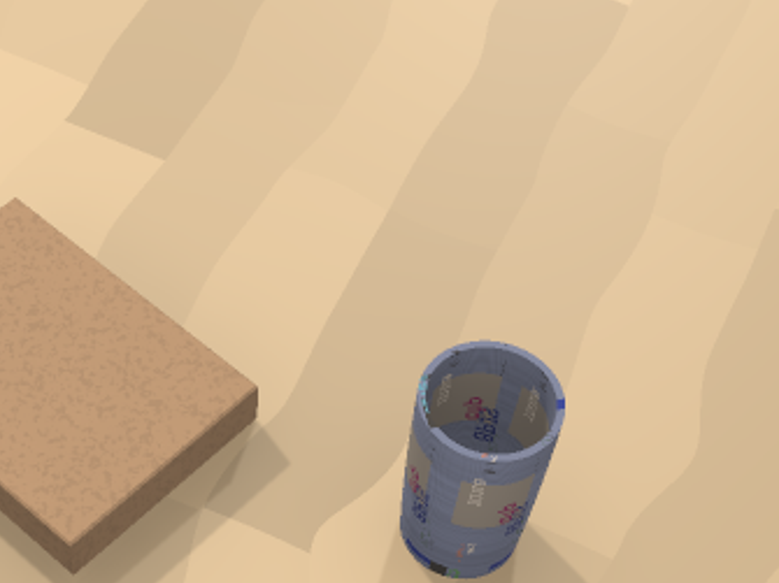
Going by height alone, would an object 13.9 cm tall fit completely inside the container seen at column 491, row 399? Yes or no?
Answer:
no
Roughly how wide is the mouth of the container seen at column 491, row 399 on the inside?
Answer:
3.5 cm
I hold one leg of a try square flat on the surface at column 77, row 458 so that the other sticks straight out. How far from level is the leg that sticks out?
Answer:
90 degrees
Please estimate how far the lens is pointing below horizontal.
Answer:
51 degrees
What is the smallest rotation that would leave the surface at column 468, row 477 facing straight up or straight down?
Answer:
90 degrees
